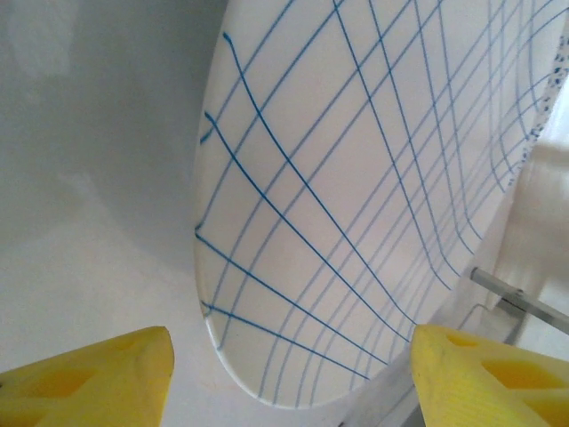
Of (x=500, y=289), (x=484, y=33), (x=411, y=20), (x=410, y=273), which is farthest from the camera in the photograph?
(x=500, y=289)

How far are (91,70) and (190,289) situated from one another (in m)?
0.093

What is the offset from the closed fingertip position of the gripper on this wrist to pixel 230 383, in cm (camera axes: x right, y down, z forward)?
(-3.3, 6.5, 10.9)

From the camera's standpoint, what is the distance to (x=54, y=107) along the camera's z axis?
0.094 metres

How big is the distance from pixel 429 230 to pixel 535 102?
0.401ft

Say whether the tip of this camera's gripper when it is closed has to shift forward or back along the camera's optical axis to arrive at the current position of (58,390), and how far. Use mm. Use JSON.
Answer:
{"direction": "back", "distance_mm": 24}

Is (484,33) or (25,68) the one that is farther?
(484,33)

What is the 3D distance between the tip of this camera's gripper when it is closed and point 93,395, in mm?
48

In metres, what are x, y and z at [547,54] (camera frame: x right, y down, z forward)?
(0.163, -0.098, 0.215)

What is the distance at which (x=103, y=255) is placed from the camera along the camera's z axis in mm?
121

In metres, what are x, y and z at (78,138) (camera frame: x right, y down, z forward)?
(-0.060, -0.022, 0.101)

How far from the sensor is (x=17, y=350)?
4.52 inches

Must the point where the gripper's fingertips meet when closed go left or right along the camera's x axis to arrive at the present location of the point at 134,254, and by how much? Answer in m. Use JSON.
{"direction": "left", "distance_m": 0.057}

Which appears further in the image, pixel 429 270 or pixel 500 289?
pixel 500 289

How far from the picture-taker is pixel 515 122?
0.750 feet

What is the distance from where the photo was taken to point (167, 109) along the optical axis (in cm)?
11.4

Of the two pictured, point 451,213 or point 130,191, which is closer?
point 130,191

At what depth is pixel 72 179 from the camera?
0.342 feet

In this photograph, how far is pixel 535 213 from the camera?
1.459 ft

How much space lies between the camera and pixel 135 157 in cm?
11.3

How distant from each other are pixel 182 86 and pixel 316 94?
44mm

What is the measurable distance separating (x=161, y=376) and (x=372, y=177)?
0.364ft

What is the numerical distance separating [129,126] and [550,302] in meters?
0.624

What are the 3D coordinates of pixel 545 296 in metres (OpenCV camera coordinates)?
(0.388, 0.125, 0.515)

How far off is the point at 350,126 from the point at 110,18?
0.276 feet

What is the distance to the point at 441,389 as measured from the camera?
7.7 cm

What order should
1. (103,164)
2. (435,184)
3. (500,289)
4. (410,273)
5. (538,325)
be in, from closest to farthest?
(103,164) < (435,184) < (410,273) < (500,289) < (538,325)
